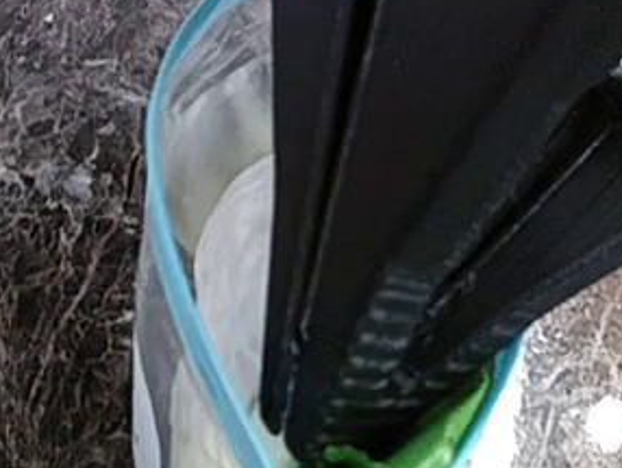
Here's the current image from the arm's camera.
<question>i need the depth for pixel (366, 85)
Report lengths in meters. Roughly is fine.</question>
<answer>0.07 meters.</answer>
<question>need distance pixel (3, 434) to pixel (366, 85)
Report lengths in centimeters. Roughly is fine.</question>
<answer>19 centimeters.</answer>
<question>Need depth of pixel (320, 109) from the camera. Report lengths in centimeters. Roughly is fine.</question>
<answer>8 centimeters.</answer>
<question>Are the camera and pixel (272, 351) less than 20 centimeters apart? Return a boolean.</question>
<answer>True</answer>
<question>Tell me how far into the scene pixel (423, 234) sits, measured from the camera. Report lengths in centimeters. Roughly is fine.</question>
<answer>7 centimeters.</answer>
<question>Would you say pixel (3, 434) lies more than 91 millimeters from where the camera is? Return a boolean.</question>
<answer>True</answer>
